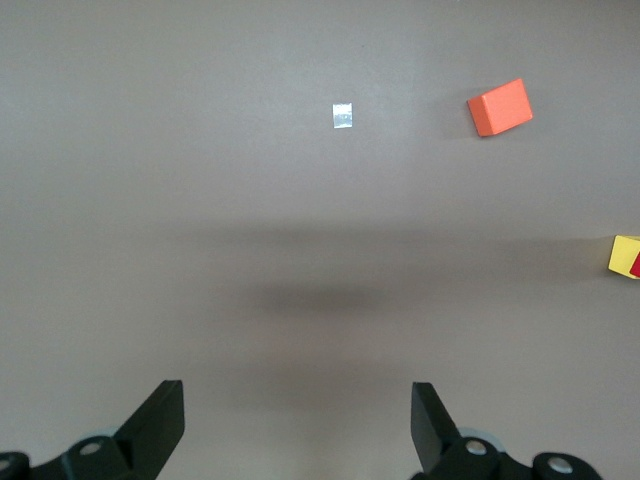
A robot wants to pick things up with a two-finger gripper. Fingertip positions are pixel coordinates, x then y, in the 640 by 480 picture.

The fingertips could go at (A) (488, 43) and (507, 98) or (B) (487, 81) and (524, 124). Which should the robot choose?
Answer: B

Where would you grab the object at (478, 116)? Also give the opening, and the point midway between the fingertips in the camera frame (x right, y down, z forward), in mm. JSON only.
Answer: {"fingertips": [[487, 82], [507, 134]], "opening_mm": 69, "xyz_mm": [218, -170, 482]}

